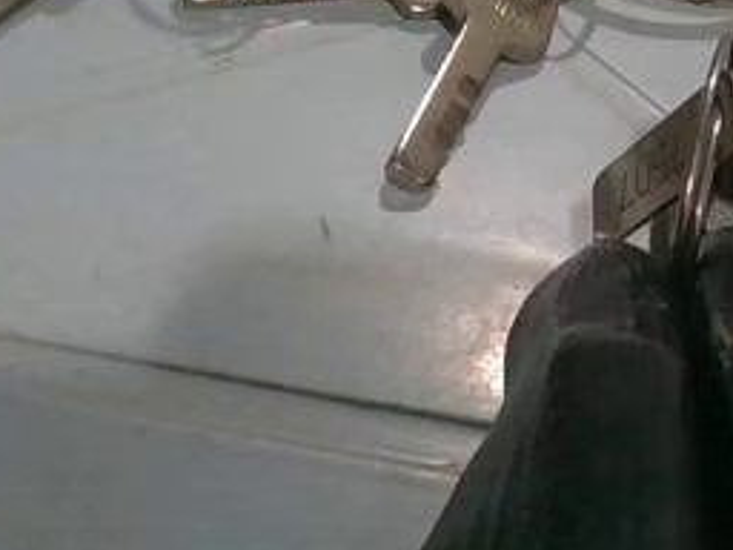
> What is the Euclidean distance between the point at (405,213) and the keys seen at (505,10) (mm)? Tell me briefly.
Measured point to point, the point at (405,213) and the keys seen at (505,10) are 33mm apart.
> How far back from the lens is the keys seen at (505,10) (mm)? Tell me briefly.
From where the picture was taken, the keys seen at (505,10) is about 138mm away.
> What's the as-the-crow-flies distance from the point at (685,216) to the point at (385,219) (mm)? Tell me briefly.
The real-world distance between the point at (685,216) and the point at (385,219) is approximately 31mm.
